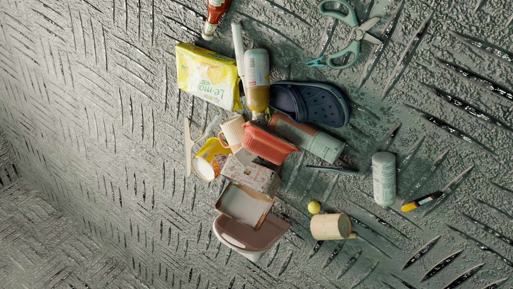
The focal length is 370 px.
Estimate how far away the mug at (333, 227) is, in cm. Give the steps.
Edges: (309, 227), (351, 225)
True size across the view ≈ 13.5 cm
Size in pixels = √((351 - 309)² + (227 - 225)²) = 42 px
Depth = focal length · true size / size in pixels = 370 · 13.5 / 42 = 118.9 cm
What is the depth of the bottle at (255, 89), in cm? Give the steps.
Edges: (256, 48), (257, 121)
True size across the view ≈ 19.7 cm
Size in pixels = √((257 - 256)² + (121 - 48)²) = 73 px
Depth = focal length · true size / size in pixels = 370 · 19.7 / 73 = 99.8 cm
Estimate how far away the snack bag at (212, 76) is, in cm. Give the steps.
Edges: (175, 45), (242, 107)
True size across the view ≈ 27.7 cm
Size in pixels = √((242 - 175)² + (107 - 45)²) = 91 px
Depth = focal length · true size / size in pixels = 370 · 27.7 / 91 = 112.6 cm
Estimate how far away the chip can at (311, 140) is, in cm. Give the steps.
Edges: (269, 119), (340, 155)
True size across the view ≈ 22.3 cm
Size in pixels = √((340 - 269)² + (155 - 119)²) = 80 px
Depth = focal length · true size / size in pixels = 370 · 22.3 / 80 = 103.1 cm
